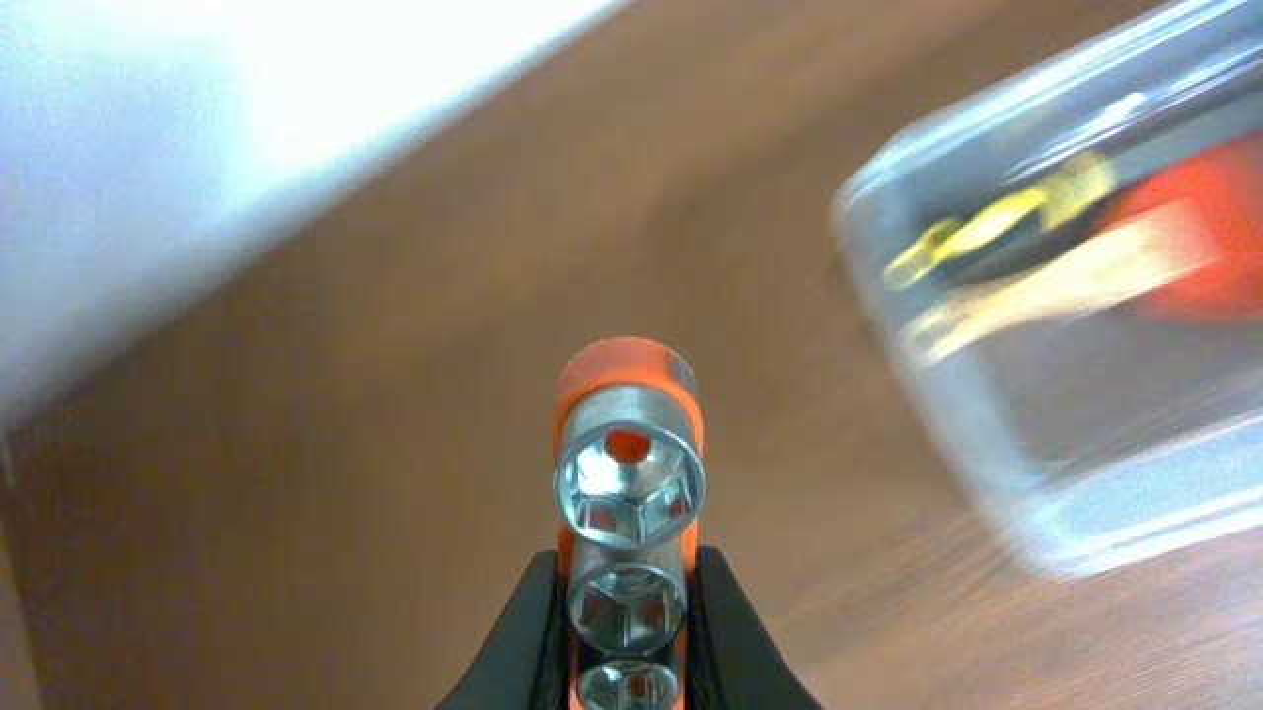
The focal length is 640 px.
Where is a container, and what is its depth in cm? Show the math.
Position in the image: (1090, 407)
Opposite edges: (1048, 62), (1048, 570)
Apparent size = 570 - 62 = 508 px
Real size ≈ 27.0 cm
Depth = focal length * real size / apparent size = 640 * 27.0 / 508 = 34.0 cm
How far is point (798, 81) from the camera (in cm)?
37.6
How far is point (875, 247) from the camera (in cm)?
35.7
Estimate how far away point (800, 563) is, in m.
0.350
